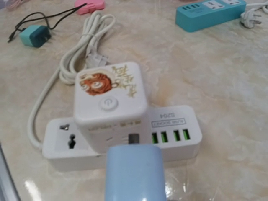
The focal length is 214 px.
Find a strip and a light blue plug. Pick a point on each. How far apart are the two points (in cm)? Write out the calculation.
Strip: pixel (176, 134), depth: about 20.4 cm
Light blue plug: pixel (134, 171), depth: about 8.6 cm
Gap in the image plane: about 4.2 cm
Depth gap = 20.4 - 8.6 = 11.8 cm
Total distance = sqrt(gap in the image plane^2 + depth gap^2) = sqrt(4.2^2 + 11.8^2) = 12.5 cm
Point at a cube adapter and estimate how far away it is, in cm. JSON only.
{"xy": [109, 105], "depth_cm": 15.1}
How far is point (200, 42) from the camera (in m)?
0.349
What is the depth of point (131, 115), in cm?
14.8
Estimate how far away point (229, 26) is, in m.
0.383
